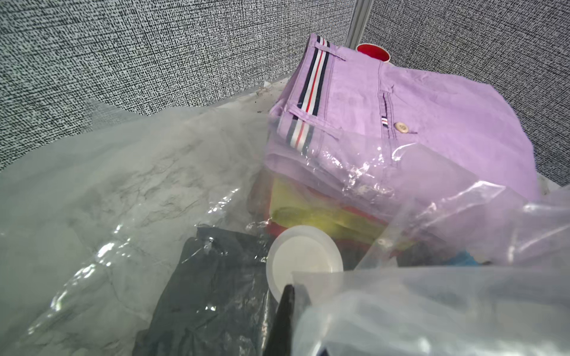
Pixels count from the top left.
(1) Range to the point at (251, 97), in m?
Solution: Looks like 0.471 metres.
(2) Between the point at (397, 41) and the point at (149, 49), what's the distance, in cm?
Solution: It's about 65.3 centimetres.
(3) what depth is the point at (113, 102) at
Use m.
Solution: The depth is 0.347 metres.
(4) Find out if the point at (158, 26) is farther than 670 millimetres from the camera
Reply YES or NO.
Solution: NO.
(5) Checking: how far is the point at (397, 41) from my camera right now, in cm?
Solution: That's 60.2 centimetres.
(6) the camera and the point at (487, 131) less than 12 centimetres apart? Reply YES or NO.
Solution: NO.
